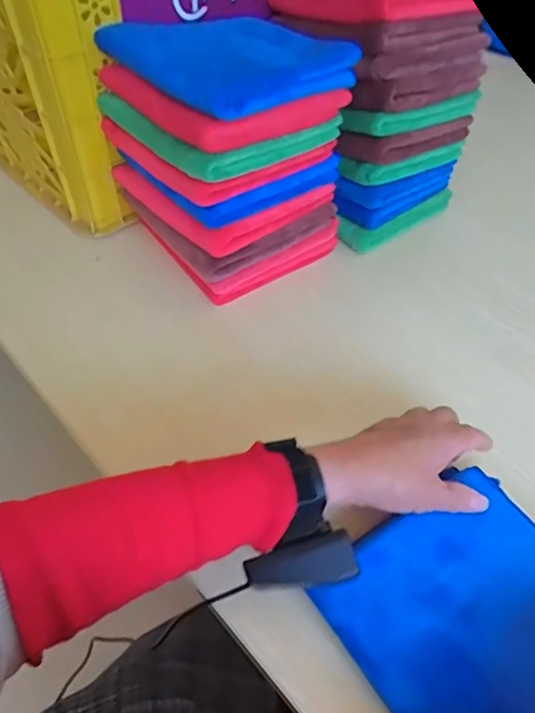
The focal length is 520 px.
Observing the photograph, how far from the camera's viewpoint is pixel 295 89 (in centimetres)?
44.3

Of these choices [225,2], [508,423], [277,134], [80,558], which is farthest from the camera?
[225,2]

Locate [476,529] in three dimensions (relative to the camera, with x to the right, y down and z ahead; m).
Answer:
(0.154, 0.127, 0.383)

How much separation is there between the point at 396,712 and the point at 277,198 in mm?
429

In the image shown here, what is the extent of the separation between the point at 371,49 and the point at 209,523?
466mm

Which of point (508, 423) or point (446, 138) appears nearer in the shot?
point (508, 423)

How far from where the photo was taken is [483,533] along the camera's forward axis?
0.382 metres

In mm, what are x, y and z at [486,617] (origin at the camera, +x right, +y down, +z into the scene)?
(148, 176, 350)

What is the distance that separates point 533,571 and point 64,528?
1.039 ft

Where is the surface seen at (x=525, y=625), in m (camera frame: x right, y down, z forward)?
(0.172, 0.180, 0.348)

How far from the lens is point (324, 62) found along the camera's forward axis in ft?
1.537

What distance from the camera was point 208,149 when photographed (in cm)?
41.5

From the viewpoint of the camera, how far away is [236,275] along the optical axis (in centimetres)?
53.3

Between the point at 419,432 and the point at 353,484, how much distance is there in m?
0.067

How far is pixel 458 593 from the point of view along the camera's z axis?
1.175ft

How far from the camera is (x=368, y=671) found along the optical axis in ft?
1.098

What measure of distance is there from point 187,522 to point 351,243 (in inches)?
16.45

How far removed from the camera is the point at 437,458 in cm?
36.7

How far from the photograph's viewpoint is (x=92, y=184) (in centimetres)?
60.9

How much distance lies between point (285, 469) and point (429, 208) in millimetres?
474

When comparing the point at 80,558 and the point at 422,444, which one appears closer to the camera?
the point at 80,558

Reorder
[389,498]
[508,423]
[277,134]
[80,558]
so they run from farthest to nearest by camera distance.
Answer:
[508,423] > [277,134] > [389,498] > [80,558]

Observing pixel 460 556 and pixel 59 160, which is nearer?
pixel 460 556
